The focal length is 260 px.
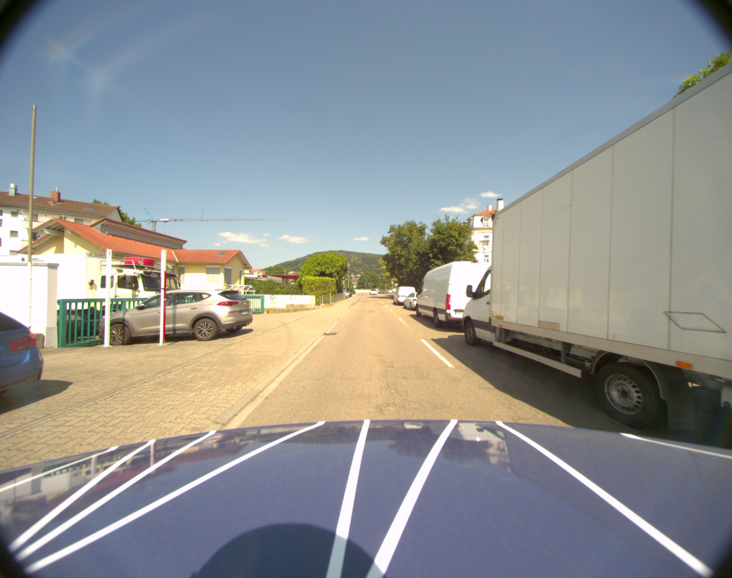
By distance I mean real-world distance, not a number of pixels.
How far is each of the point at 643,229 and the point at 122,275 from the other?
15071 millimetres

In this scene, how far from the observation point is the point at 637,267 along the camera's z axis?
8.54 feet

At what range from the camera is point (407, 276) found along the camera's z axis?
44.1m

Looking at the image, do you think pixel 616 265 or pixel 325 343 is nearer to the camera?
pixel 616 265

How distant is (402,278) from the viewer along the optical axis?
4664 centimetres

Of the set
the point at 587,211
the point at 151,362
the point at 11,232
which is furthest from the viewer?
the point at 11,232

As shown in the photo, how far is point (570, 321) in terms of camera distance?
3.43 m

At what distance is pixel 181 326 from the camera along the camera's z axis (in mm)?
7818

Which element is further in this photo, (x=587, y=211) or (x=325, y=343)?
(x=325, y=343)

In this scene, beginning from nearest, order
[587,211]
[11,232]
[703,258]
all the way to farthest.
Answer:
1. [703,258]
2. [587,211]
3. [11,232]

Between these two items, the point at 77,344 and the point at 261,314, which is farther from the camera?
the point at 261,314

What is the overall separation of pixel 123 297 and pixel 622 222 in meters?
14.8

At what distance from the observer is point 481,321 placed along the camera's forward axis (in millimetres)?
6459

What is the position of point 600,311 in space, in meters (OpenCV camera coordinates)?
(2.74, 0.23, 3.02)

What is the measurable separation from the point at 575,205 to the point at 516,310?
1.97m

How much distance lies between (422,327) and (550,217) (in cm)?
682

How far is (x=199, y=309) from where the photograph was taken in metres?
7.92

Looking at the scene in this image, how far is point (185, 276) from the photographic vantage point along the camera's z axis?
33861 mm

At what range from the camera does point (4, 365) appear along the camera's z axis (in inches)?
125

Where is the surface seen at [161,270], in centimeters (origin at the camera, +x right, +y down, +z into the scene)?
(-961, -100, 1198)

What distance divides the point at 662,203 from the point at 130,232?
42799 millimetres

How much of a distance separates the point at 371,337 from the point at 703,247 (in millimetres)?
7849

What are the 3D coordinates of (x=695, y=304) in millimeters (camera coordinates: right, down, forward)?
(2741, 104, 2145)
